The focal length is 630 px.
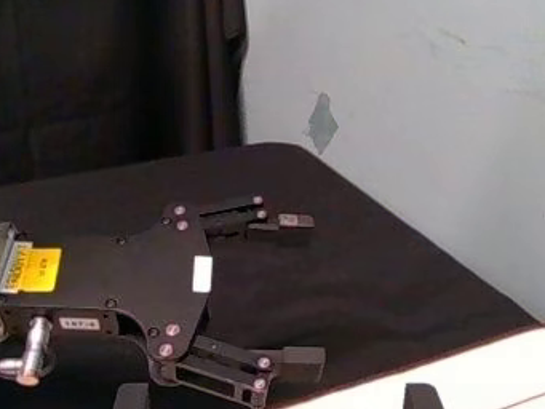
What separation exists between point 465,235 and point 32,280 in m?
0.374

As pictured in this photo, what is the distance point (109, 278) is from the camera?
0.949 ft

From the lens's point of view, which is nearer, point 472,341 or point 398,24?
point 472,341

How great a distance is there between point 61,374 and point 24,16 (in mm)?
539

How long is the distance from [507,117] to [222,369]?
0.314 m

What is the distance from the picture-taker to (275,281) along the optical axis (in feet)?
1.715

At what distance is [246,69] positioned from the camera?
932 mm

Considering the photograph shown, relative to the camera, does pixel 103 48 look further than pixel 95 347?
Yes

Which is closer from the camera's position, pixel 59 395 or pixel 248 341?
pixel 59 395

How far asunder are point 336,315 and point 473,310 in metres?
0.104

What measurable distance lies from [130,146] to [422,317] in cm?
58.5

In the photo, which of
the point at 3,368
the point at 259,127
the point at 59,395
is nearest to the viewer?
the point at 3,368

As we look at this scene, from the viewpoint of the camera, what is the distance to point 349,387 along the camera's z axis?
41.2 cm

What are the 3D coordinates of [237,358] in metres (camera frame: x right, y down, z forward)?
(-0.015, 0.066, 0.268)

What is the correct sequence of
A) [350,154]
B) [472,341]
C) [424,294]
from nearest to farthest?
[472,341]
[424,294]
[350,154]

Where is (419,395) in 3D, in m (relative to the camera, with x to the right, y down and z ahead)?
(0.036, 0.047, 0.156)

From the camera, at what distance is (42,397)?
40.6 centimetres

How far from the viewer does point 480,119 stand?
1.643 ft

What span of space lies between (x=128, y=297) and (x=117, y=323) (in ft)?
0.045

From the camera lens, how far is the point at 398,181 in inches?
24.48

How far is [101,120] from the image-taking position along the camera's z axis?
0.892 metres

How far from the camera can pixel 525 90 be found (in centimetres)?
45.5

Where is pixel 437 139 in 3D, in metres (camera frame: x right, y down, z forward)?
(0.143, -0.057, 0.556)
